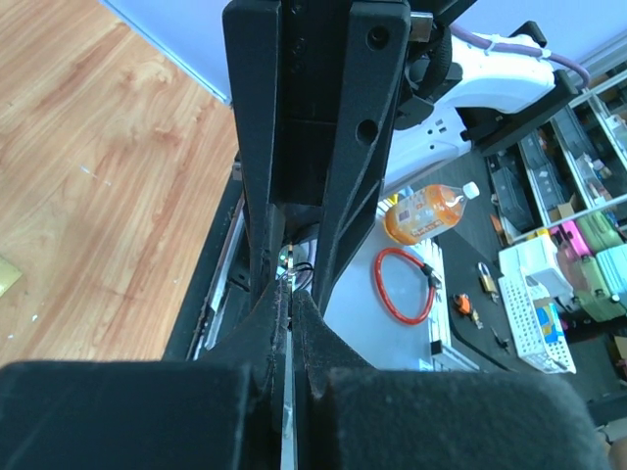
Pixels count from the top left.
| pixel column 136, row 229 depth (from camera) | 20.4 inches |
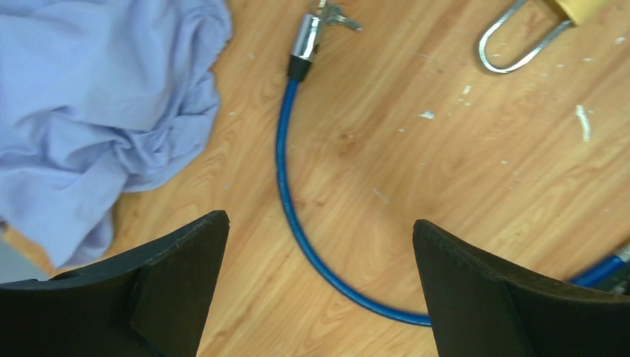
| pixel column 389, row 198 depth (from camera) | 13.4 inches |
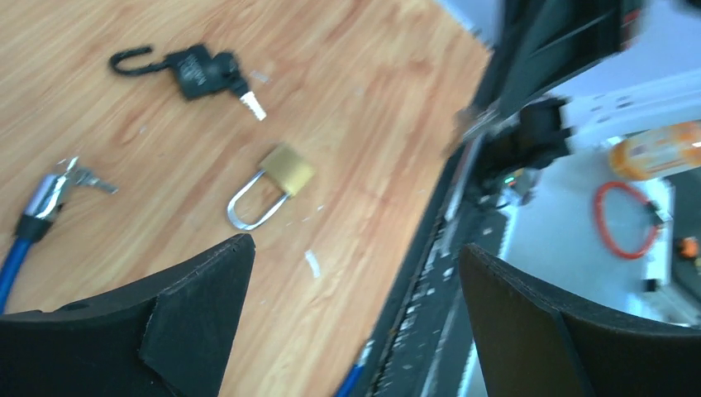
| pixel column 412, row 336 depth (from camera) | 18.7 inches |
